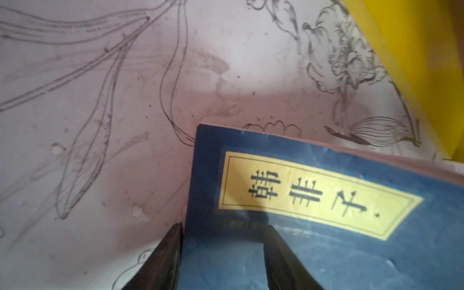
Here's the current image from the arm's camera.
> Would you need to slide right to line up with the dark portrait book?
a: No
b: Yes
b: Yes
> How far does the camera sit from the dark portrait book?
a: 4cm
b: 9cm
b: 9cm
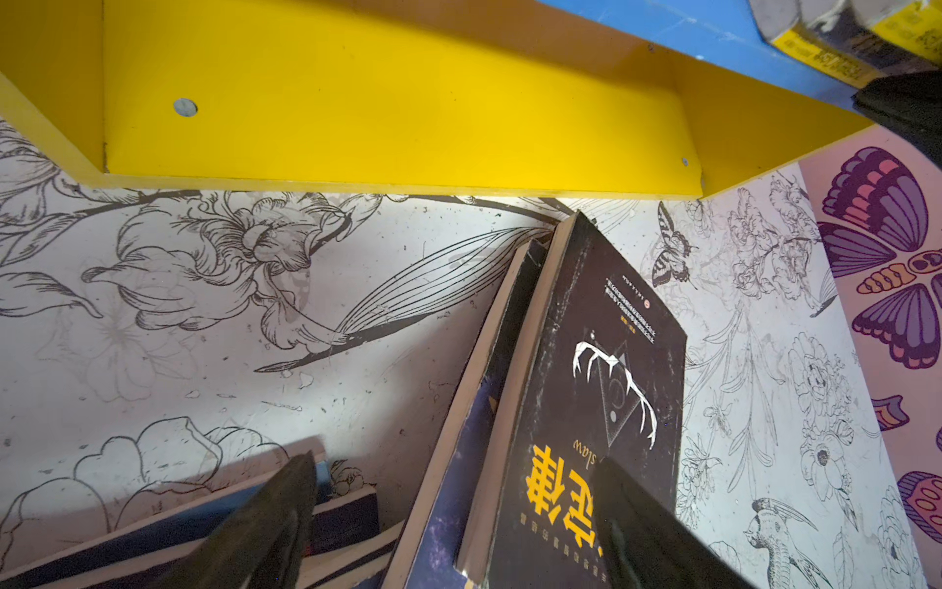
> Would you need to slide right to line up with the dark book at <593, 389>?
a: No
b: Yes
b: Yes
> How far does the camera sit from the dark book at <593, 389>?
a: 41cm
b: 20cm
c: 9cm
b: 20cm
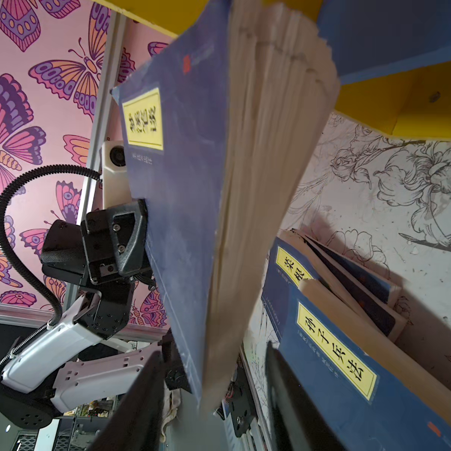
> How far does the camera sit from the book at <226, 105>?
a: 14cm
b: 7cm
b: 7cm
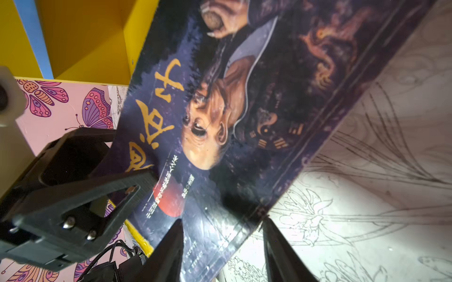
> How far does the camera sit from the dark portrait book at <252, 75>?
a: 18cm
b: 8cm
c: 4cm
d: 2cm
b: 8cm
